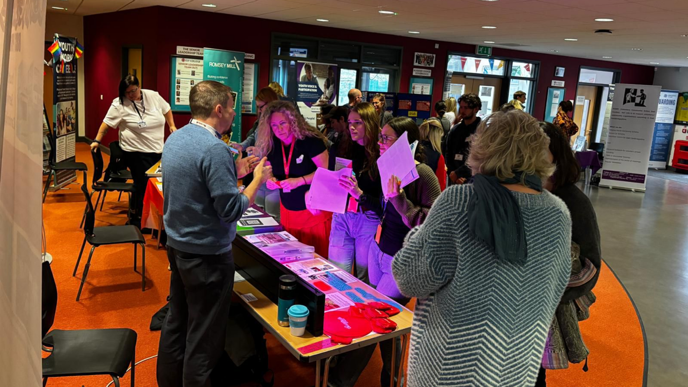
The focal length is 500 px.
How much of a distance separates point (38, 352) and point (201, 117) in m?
1.62

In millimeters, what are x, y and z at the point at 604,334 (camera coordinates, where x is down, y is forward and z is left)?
(1070, 3754, -1973)

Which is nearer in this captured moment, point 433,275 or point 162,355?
point 433,275

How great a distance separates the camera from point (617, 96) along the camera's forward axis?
385 inches

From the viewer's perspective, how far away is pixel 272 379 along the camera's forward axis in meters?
2.75

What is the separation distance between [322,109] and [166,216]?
3.42 m

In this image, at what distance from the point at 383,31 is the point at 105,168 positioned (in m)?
5.89

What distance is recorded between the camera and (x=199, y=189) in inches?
82.9

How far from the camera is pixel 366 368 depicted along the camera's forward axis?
3.01 meters

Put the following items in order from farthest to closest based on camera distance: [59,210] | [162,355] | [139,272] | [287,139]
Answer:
[59,210] > [139,272] > [287,139] > [162,355]

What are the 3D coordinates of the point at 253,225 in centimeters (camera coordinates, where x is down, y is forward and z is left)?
(20, 308, 56)

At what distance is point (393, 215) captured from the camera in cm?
258

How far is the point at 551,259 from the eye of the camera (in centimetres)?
141

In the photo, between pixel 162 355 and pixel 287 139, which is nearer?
pixel 162 355

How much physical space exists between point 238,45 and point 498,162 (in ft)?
26.7

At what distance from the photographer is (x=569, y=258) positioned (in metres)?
1.49

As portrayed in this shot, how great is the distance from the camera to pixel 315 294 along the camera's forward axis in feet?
6.65

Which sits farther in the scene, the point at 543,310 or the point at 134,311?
the point at 134,311

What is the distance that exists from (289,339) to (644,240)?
6031 millimetres

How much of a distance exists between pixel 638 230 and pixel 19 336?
7652 mm

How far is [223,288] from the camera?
2.26 meters

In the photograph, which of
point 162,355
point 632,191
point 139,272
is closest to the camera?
point 162,355

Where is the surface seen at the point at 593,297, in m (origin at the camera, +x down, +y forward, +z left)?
(0.42, 1.99, -1.00)
